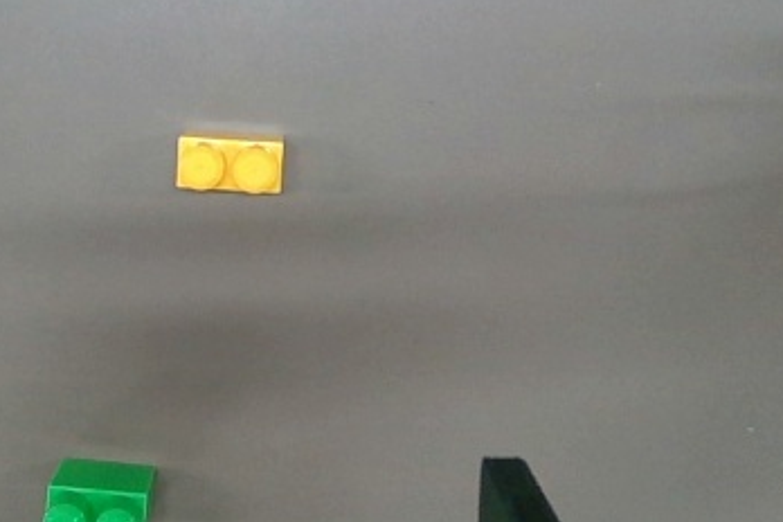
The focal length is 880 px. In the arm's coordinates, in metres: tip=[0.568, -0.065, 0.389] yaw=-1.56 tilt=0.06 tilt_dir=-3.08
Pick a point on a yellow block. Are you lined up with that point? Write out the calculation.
Yellow block: pixel (232, 165)
Spot straight below the gripper: (262, 159)
Gap right in the picture: about -0.018 m
Gap up in the picture: about -0.004 m
Picture right, in the arm's axes = (cos(yaw), sin(yaw)) = (cos(-1.56), sin(-1.56)) = (0.011, -1.000)
Picture up, in the arm's axes = (-sin(yaw), cos(yaw)) = (1.000, 0.011)
Move = gap right * picture right + gap up * picture up = -0.018 * (0.011, -1.000) + (-0.004) * (1.000, 0.011) = (-0.004, 0.018) m
Target = tip + move = (0.568, -0.065) + (-0.004, 0.018) = (0.564, -0.047) m
Length of the move = sqrt((-0.004)^2 + 0.018^2) = 0.018 m
Lined up (within 0.02 m)? 0.018 < 0.02, so yes
